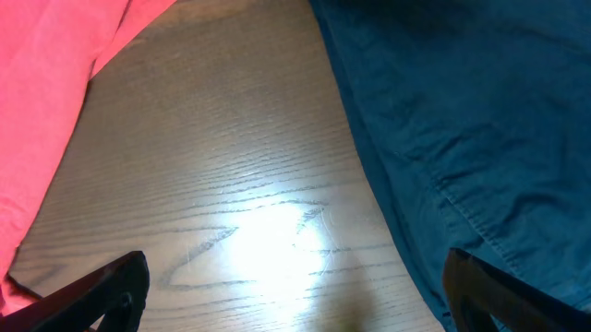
Question: sideways and vertical correction to aim the gripper at the navy cloth near <463, 72> in inches?
Answer: 5.0 to the right, then 1.6 up

Question: how much to nudge the hand left or right for the coral-red cloth near <65, 35>
I need it in inches.
Answer: 7.6 to the left

Question: Would you say the end effector should go up or down, in its camera view, to point directly at the coral-red cloth near <65, 35>?
Answer: up

Question: Is the gripper going to be short of the navy cloth near <463, 72> even after moving 11 inches in the direction it points?
Answer: nope

